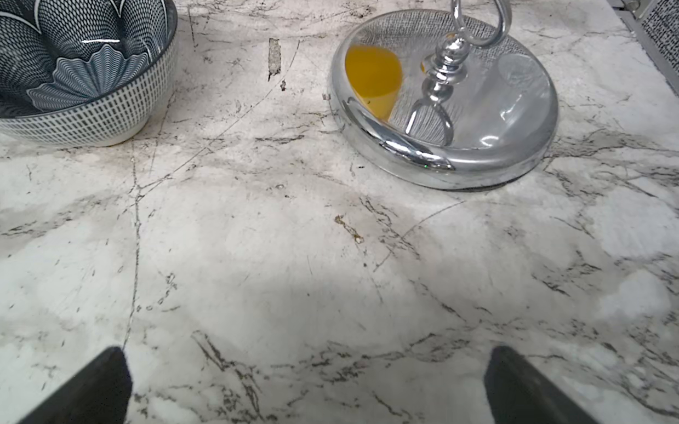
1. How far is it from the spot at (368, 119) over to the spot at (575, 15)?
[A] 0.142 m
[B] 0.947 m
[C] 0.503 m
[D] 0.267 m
[D] 0.267 m
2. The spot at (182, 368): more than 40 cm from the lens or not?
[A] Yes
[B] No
[B] No
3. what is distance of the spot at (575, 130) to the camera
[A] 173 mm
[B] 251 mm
[B] 251 mm
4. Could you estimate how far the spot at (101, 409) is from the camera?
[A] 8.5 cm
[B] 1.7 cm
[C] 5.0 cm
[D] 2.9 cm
[A] 8.5 cm
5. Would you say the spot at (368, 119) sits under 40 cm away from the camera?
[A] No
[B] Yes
[B] Yes
